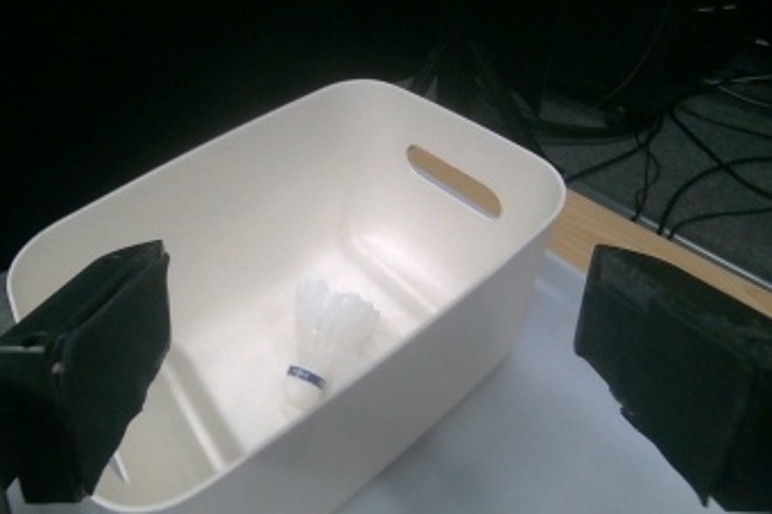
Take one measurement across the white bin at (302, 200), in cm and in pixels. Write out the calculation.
Real size ≈ 21.8 cm
Edges: (226, 136), (388, 460)
Apparent size = √((388 − 226)² + (460 − 136)²) = 362 px
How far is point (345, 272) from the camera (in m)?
0.411
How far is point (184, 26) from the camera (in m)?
1.160
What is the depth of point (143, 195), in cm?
29.6
